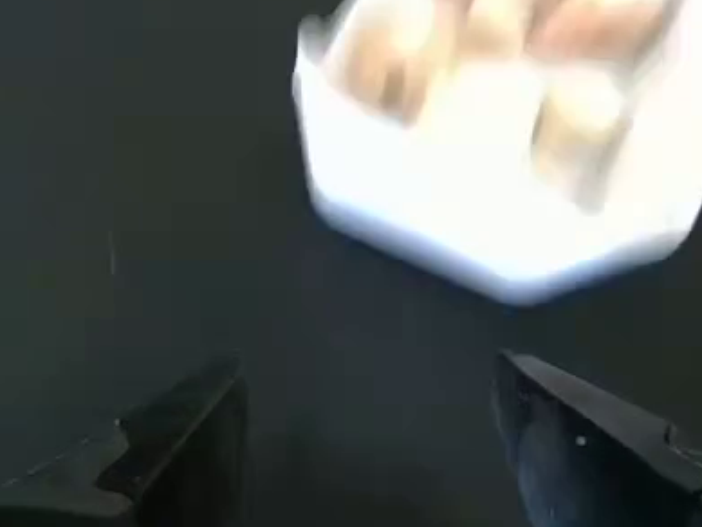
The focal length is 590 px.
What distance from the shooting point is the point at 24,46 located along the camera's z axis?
26.5 cm

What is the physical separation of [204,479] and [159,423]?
0.011 meters

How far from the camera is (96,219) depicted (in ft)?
0.797

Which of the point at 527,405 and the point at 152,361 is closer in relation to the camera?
the point at 527,405

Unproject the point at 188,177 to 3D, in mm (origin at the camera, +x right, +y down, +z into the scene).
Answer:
(-72, -38, 254)

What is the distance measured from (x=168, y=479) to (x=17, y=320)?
0.197 metres

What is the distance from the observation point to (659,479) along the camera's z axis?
0.063 meters

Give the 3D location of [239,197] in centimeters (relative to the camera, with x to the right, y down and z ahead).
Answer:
(-4.9, -2.9, 25.4)

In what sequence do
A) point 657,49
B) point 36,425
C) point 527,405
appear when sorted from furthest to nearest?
point 657,49
point 36,425
point 527,405

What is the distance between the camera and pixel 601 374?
0.249 metres

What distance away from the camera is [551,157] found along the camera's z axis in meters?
0.260

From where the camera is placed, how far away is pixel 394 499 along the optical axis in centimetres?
22.2

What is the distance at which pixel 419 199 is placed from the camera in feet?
0.706

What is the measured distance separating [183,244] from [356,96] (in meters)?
0.095

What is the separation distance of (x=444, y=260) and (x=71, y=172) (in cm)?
16.6

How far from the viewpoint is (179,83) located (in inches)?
10.56

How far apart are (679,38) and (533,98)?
0.061m

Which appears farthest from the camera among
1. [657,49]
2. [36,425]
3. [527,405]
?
[657,49]

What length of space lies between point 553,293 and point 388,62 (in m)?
0.120

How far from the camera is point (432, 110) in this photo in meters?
0.233

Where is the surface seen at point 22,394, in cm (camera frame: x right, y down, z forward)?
(-12.7, 5.1, 21.8)

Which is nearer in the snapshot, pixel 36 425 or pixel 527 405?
pixel 527 405

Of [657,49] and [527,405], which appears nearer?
[527,405]
